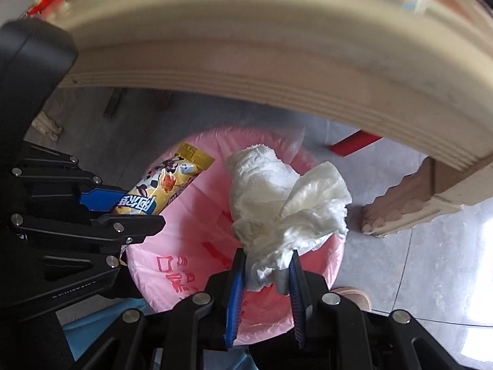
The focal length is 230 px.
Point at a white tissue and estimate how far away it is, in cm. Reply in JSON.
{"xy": [282, 210], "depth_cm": 11.3}
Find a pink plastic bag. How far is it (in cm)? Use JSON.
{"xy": [173, 265], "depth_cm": 30.5}
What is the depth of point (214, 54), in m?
0.138
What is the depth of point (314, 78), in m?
0.137
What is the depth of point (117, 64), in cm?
16.3
